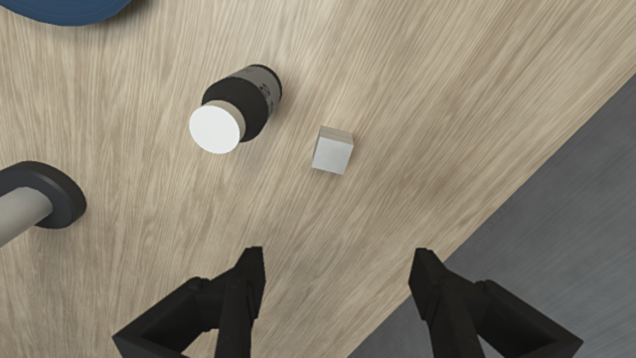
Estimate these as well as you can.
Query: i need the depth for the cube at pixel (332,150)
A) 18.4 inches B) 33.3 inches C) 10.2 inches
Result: C
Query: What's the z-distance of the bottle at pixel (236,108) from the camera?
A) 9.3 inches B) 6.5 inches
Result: B
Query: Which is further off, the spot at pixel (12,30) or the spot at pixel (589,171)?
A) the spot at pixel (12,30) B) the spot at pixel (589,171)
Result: B
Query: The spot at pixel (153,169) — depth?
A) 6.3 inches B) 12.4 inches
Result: B
